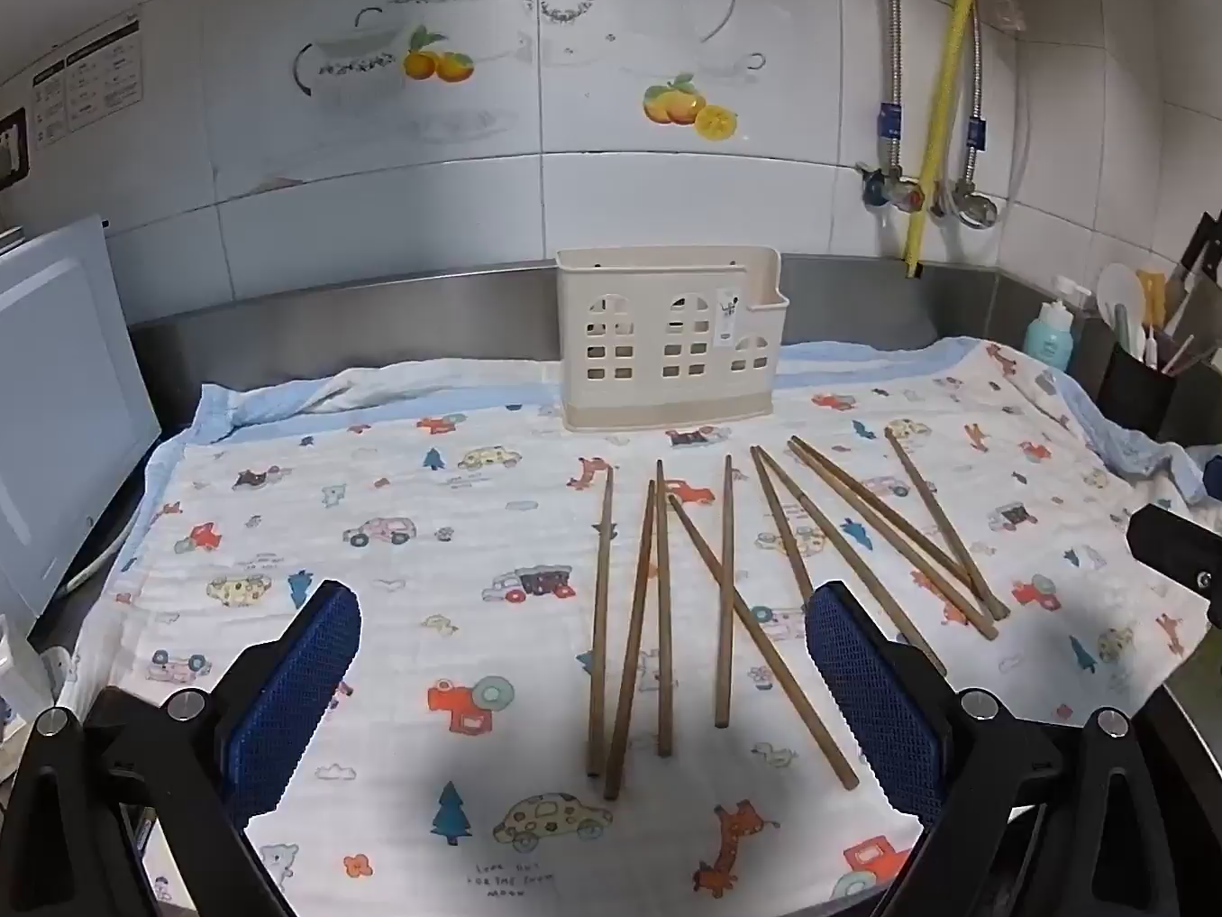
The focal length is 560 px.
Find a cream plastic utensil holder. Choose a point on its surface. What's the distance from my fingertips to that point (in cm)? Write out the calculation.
Where the fingertips would meet: at (581, 575), depth ~ 13.1 cm
Cream plastic utensil holder: at (670, 339), depth ~ 43.5 cm
Ahead = object depth - fingertip depth = 43.5 - 13.1 = 30.4 cm
Right of the fingertips ~ 7.0 cm
Down from the fingertips ~ -10.7 cm
Distance = sqrt(ahead**2 + right**2 + down**2) = sqrt(30.4**2 + 7.0**2 + (-10.7)**2) = 33.0 cm
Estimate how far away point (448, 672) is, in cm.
27.0
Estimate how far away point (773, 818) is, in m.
0.193
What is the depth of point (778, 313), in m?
0.443
